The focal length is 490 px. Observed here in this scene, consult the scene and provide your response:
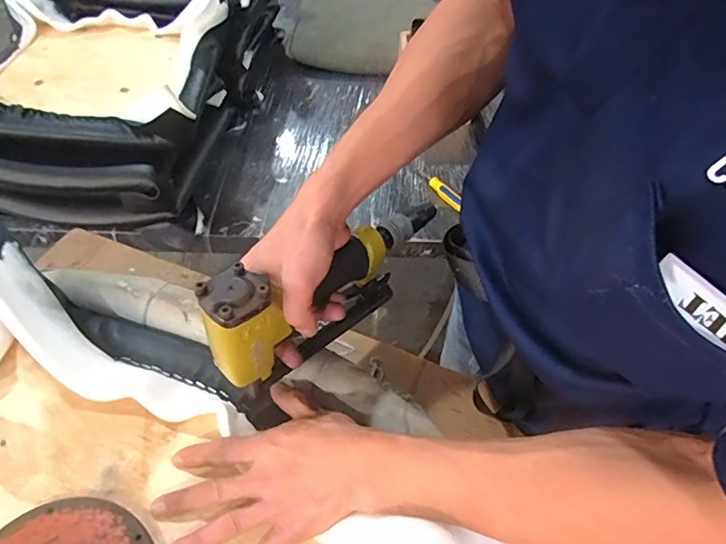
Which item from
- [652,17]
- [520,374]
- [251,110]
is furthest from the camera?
[251,110]

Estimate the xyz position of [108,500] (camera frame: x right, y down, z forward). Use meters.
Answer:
(-0.204, 0.183, 0.397)

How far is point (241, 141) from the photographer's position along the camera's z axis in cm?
123.6

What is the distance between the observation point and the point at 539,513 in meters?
0.280

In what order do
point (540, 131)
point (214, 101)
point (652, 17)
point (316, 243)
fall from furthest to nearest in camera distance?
point (214, 101) → point (316, 243) → point (540, 131) → point (652, 17)

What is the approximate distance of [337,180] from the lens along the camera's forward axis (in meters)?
0.380

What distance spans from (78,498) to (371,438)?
24.2 centimetres

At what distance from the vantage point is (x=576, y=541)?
26.9 centimetres

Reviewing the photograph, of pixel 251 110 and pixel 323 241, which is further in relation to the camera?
pixel 251 110

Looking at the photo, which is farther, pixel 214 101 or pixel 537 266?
pixel 214 101

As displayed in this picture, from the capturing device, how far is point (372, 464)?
1.113ft

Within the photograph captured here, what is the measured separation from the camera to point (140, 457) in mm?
423

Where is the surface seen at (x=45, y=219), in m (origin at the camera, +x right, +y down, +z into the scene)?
(-0.656, -0.108, 1.020)

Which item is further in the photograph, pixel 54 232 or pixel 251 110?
pixel 251 110

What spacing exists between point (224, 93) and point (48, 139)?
434 millimetres

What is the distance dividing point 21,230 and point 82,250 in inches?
21.35

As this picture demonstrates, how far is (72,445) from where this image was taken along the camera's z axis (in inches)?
16.76

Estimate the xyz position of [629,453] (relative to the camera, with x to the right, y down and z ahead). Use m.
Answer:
(0.148, 0.101, 0.275)

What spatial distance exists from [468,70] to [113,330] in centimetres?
41.1

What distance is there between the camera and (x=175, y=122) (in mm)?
846

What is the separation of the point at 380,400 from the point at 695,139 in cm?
32.6

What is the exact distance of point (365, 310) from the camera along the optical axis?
0.493 metres

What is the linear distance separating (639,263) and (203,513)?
36.5 centimetres
